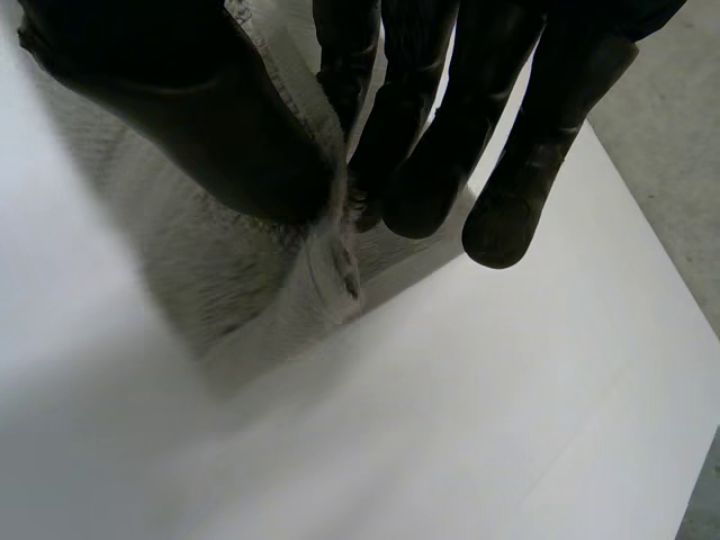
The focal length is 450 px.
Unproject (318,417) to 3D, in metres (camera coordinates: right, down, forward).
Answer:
(-0.020, 0.080, 0.233)

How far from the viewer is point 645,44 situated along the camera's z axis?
0.545 meters

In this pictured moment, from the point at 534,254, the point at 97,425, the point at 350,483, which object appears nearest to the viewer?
the point at 97,425

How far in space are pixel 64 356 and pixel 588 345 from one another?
0.397 m

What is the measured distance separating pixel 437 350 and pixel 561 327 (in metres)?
0.152

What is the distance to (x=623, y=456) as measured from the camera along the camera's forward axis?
0.374 meters

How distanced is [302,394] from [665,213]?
575mm

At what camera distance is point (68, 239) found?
186 mm

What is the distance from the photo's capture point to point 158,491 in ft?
0.593

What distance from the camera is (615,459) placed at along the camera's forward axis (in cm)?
36.6

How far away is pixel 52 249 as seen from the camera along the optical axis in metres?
0.182

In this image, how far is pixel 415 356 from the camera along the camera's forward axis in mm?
286

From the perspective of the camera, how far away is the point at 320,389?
0.239 m

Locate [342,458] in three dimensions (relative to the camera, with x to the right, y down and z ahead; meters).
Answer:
(-0.007, 0.101, 0.233)

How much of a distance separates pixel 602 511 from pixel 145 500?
32.9cm

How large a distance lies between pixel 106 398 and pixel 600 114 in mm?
662

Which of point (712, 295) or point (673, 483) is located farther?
point (712, 295)

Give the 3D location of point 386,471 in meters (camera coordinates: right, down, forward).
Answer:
(0.017, 0.114, 0.246)

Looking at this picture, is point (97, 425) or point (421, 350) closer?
point (97, 425)

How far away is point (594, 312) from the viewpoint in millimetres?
424

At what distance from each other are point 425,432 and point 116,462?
168 millimetres

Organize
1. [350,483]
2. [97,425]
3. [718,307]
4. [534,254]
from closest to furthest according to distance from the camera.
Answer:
1. [97,425]
2. [350,483]
3. [534,254]
4. [718,307]

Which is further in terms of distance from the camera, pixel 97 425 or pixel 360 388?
pixel 360 388
